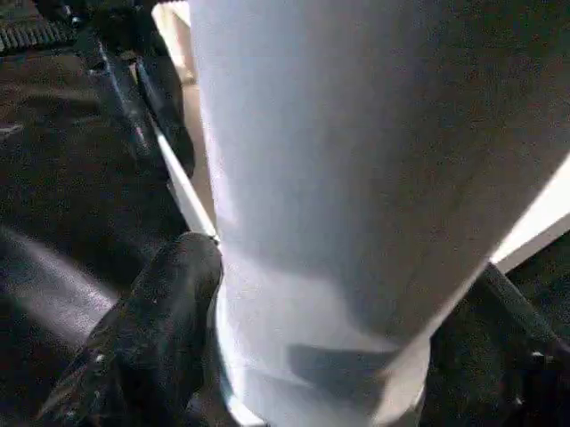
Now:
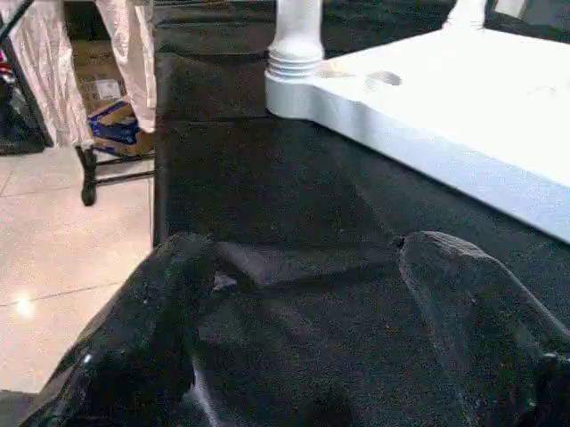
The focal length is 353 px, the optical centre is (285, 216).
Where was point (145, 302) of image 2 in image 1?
on the gripper
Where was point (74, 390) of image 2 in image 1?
on the gripper
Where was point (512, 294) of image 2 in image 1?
on the gripper
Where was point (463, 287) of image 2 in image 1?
on the gripper
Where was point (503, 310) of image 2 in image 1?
on the gripper
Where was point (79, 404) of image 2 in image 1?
on the gripper
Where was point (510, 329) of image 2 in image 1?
on the gripper
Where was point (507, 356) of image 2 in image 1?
on the gripper
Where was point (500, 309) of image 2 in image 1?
on the gripper
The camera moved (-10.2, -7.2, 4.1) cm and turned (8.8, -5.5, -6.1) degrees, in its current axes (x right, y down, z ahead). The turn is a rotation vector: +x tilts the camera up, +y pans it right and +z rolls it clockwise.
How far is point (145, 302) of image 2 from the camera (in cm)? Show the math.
In image 1: it moves with the camera, so can't triangulate
Depth by eye ≈ 6.9 cm
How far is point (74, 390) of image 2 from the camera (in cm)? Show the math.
In image 1: it moves with the camera, so can't triangulate
Depth by eye ≈ 5.4 cm
